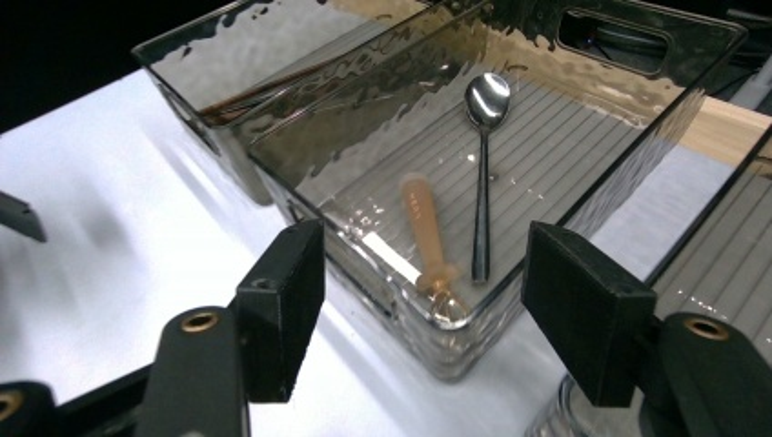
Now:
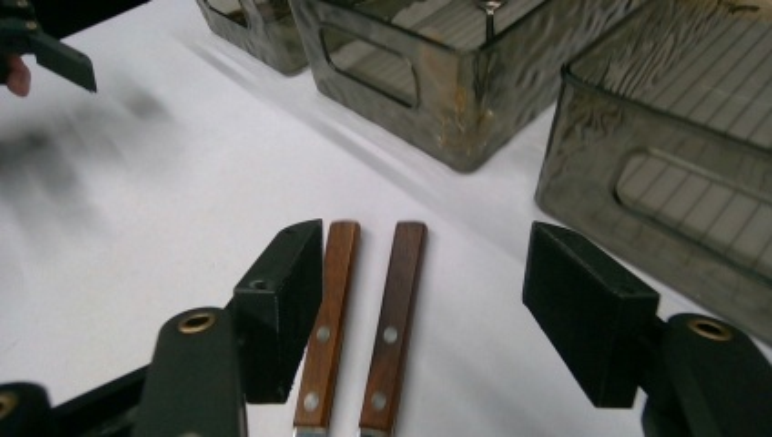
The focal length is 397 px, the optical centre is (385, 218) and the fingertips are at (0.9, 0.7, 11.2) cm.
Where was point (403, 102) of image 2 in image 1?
[380, 305]
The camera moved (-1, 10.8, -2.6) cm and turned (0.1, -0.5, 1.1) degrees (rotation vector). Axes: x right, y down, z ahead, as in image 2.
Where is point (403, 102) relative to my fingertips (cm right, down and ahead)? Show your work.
In image 1: (380, 305)
Lens distortion: small
With the camera's turn undone = (380, 305) rotated by (-0.1, 0.5, -1.1) degrees = (385, 306)
Disparity in y = 306 - 102 = 204 px
Pixels from centre = 306 - 218 = 88 px
Depth = (focal length * move down - pixels from centre * move ahead) / disparity = (397 * 10.8 - 88 * (-2.6)) / 204 = (4287.6 - (-228.8)) / 204 = 4516.4 / 204 = 22.1 cm
Right of the camera = (x - centre x) * depth / focal length = (403 - 385) * 22.1 / 397 = 1.0 cm
Down from the camera = (y - centre y) * depth / focal length = (102 - 218) * 22.1 / 397 = -6.5 cm
From the fingertips = (right, down, depth) - fingertips = (1.0, -6.5, 22.1) - (0.9, 0.7, 11.2) = (0.1, -7.2, 10.9) cm
Between the fingers? no
